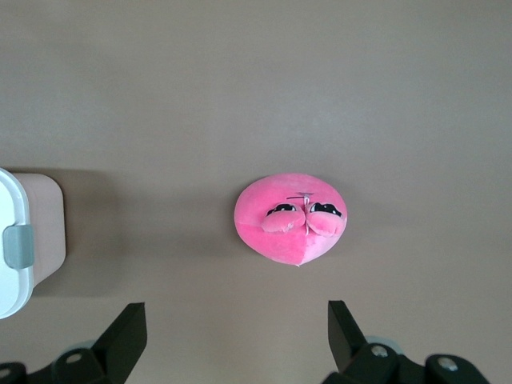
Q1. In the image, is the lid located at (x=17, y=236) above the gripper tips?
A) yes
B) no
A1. A

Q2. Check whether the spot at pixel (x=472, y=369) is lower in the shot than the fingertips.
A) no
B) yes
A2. B

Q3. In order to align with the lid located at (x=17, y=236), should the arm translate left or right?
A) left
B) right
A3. A

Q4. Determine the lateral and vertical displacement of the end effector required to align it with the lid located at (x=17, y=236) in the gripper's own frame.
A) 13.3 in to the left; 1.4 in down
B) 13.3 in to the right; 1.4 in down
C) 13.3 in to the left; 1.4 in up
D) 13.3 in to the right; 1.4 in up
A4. A

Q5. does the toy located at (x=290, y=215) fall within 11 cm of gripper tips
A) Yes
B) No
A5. B

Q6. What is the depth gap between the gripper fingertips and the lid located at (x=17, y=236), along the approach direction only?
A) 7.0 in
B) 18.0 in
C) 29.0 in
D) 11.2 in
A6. D

